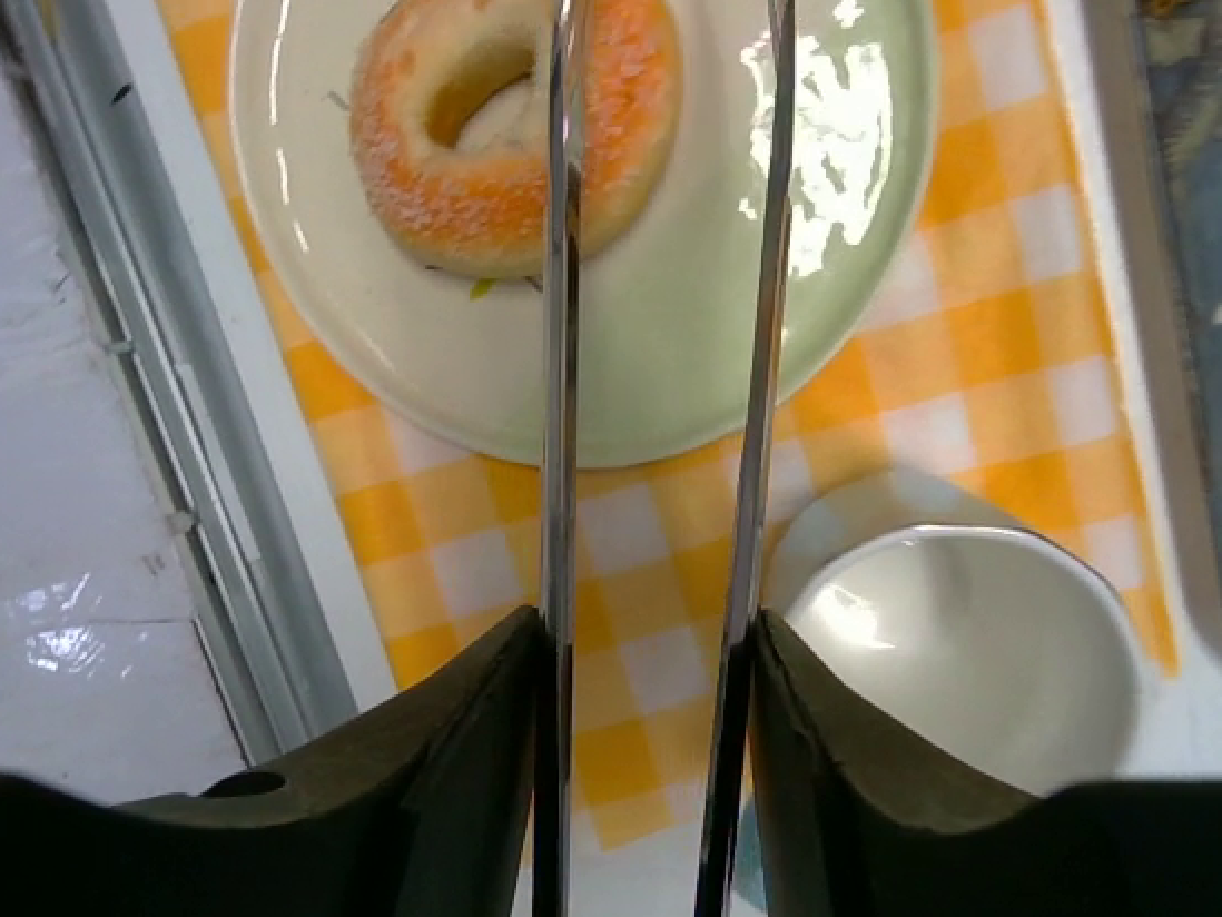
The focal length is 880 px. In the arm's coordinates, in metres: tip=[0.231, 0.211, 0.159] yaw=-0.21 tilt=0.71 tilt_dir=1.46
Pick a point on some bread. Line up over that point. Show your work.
Bread: pixel (426, 194)
Where the gripper would land: (701, 502)
Offset right in the image ≈ -0.072 m
Offset up in the image ≈ 0.090 m
Image right, in the arm's axes = (cos(yaw), sin(yaw)) = (cos(-0.21), sin(-0.21)) = (0.978, -0.208)
Image up, in the arm's axes = (-sin(yaw), cos(yaw)) = (0.208, 0.978)
Move = offset right * image right + offset up * image up = -0.072 * (0.978, -0.208) + 0.090 * (0.208, 0.978) = (-0.052, 0.103) m
New position = tip + move = (0.231, 0.211) + (-0.052, 0.103) = (0.179, 0.314) m
Length of the move = sqrt((-0.052)^2 + 0.103^2) = 0.115 m
Lined up to begin with (within 0.02 m)? 0.115 >= 0.02, so no
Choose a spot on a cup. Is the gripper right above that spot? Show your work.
Cup: pixel (962, 651)
Where the gripper would land: (701, 502)
Offset right in the image ≈ 0.085 m
Offset up in the image ≈ -0.045 m
Image right, in the arm's axes = (cos(yaw), sin(yaw)) = (cos(-0.21), sin(-0.21)) = (0.978, -0.208)
Image up, in the arm's axes = (-sin(yaw), cos(yaw)) = (0.208, 0.978)
Move = offset right * image right + offset up * image up = 0.085 * (0.978, -0.208) + (-0.045) * (0.208, 0.978) = (0.074, -0.062) m
New position = tip + move = (0.231, 0.211) + (0.074, -0.062) = (0.305, 0.149) m
Length of the move = sqrt(0.074^2 + (-0.062)^2) = 0.097 m
Lined up (within 0.02 m)? 0.097 >= 0.02, so no
